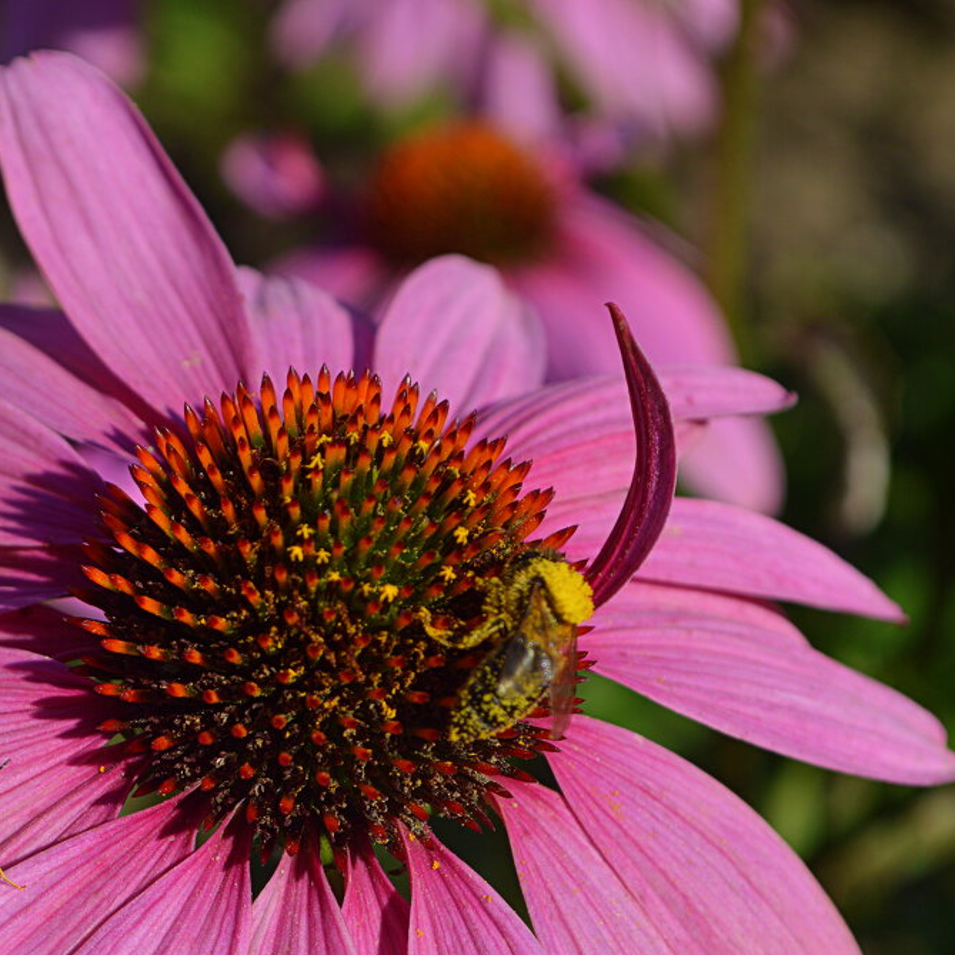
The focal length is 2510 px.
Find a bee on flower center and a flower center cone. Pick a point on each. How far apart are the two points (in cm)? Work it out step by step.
Bee on flower center: at (520, 648), depth ≈ 15.1 cm
Flower center cone: at (323, 610), depth ≈ 16.4 cm
Offset in the image plane ≈ 1.2 cm
Depth offset = 16.4 - 15.1 = 1.3 cm
Total distance = √(offset in the image plane² + depth offset²) = √(1.2² + 1.3²) = 1.8 cm
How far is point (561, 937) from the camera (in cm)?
15.6
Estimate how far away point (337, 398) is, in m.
0.173
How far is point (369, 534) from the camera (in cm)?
16.8
